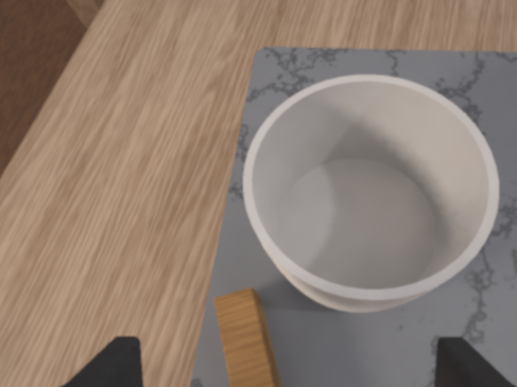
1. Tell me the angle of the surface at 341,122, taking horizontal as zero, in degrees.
about 87 degrees
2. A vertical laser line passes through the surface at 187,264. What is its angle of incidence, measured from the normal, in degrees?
about 0 degrees
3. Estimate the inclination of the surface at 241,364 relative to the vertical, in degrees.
about 90 degrees
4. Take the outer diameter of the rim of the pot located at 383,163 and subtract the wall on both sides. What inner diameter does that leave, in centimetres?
about 10.0 centimetres
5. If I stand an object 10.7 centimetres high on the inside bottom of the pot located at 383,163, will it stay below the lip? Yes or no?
no
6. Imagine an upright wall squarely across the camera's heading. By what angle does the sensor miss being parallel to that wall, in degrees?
about 63 degrees
